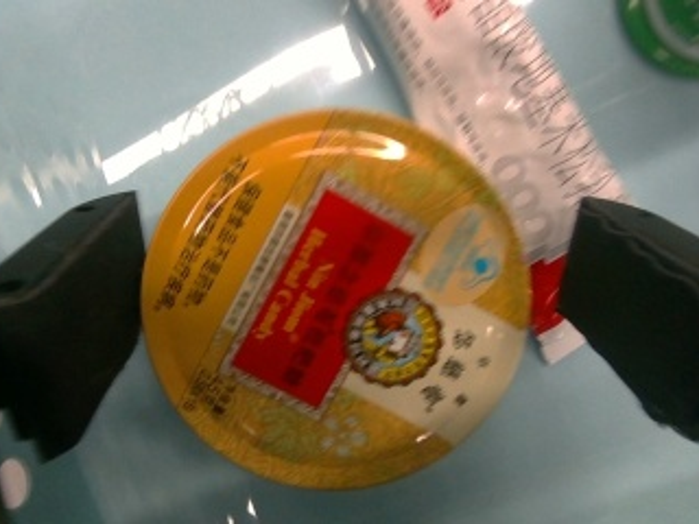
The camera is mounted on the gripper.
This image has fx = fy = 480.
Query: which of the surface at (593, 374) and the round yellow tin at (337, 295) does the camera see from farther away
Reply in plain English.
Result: Looking at the surface at (593, 374) and the round yellow tin at (337, 295), the one further back is the surface at (593, 374).
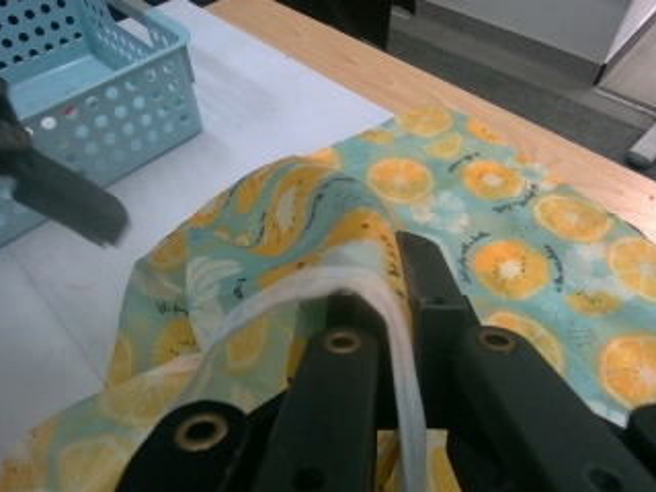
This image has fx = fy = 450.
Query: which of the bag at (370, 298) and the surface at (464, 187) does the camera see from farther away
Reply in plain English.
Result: Looking at the bag at (370, 298) and the surface at (464, 187), the one further back is the surface at (464, 187).
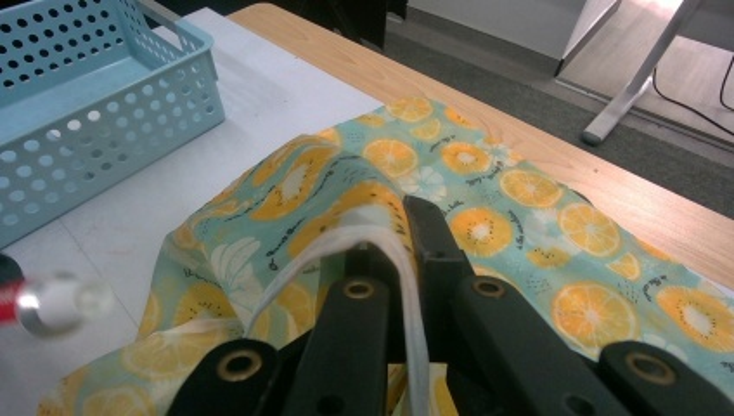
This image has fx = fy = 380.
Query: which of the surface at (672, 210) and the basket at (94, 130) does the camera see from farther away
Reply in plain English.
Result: Looking at the surface at (672, 210) and the basket at (94, 130), the one further back is the surface at (672, 210).
